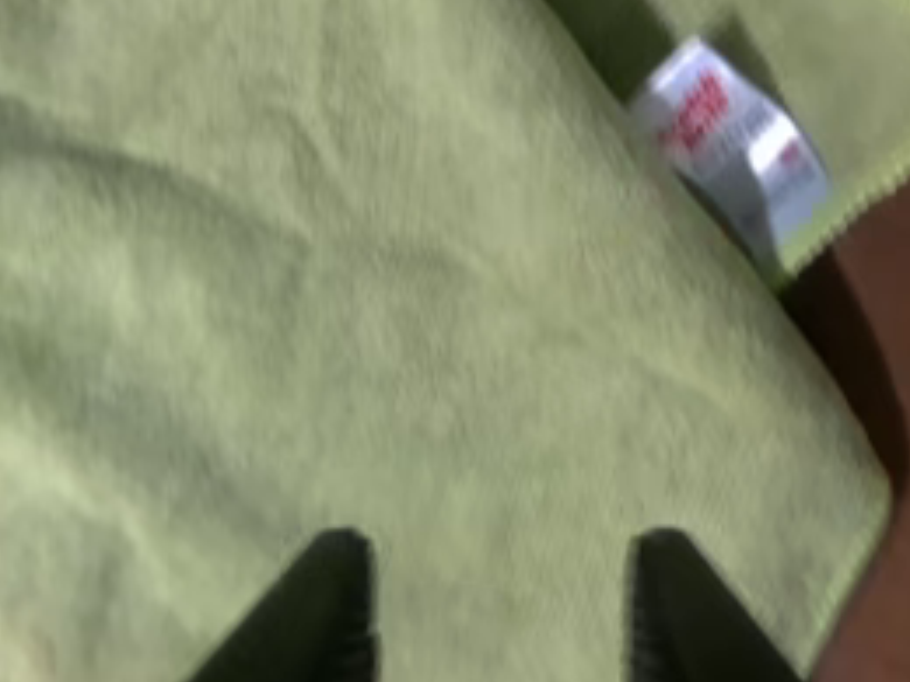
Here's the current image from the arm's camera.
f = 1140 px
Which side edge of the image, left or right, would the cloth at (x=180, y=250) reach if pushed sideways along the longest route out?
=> right
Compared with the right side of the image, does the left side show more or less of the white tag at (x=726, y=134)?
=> less
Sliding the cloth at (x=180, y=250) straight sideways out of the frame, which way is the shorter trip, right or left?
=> left
